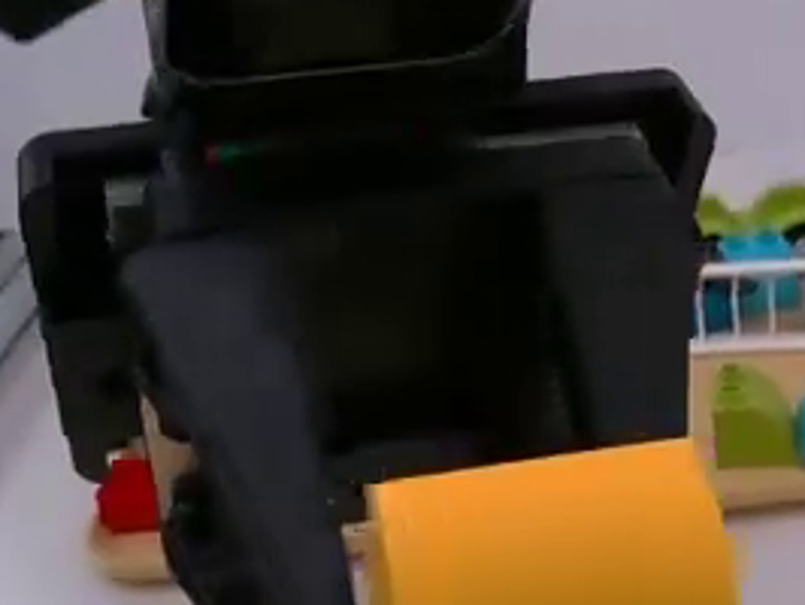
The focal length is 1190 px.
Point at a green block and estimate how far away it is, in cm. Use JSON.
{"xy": [752, 415], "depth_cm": 47.1}
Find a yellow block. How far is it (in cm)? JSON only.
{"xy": [552, 597], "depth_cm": 11.1}
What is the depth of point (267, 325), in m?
0.15
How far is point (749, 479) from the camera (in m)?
0.47
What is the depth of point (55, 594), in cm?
52.5
